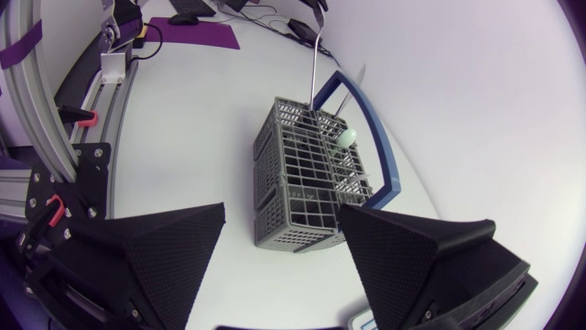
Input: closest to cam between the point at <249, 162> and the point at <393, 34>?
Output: The point at <249, 162>.
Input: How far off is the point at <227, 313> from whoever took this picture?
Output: Roughly 0.211 meters.
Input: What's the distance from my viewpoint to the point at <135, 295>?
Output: Roughly 0.033 meters.
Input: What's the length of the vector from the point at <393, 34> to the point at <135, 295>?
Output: Roughly 1.027 meters.
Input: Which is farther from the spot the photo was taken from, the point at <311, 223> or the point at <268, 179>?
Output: The point at <268, 179>.
